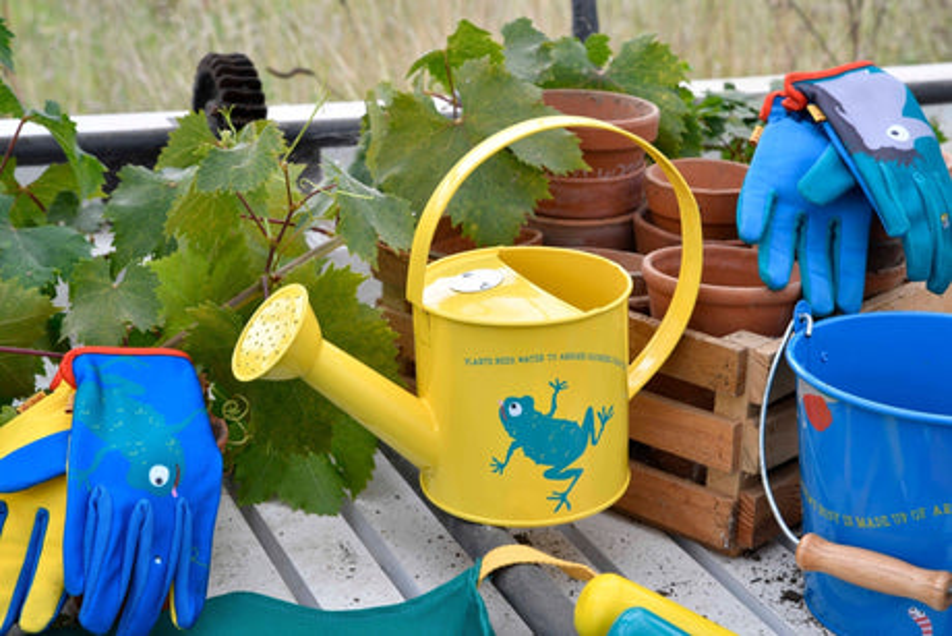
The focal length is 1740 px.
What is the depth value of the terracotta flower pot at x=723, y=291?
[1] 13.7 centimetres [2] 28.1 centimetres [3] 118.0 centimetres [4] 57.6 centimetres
3
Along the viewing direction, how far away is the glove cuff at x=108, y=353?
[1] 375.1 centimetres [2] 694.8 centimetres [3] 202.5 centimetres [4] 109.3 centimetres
4
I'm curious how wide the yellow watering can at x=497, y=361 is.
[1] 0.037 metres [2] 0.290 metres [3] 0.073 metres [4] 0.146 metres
2
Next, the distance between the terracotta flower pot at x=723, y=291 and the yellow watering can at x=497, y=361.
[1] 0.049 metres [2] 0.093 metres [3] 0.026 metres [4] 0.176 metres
4
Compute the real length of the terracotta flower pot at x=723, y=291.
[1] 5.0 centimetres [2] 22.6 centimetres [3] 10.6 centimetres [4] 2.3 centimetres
3
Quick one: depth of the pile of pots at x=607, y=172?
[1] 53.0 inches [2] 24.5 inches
1
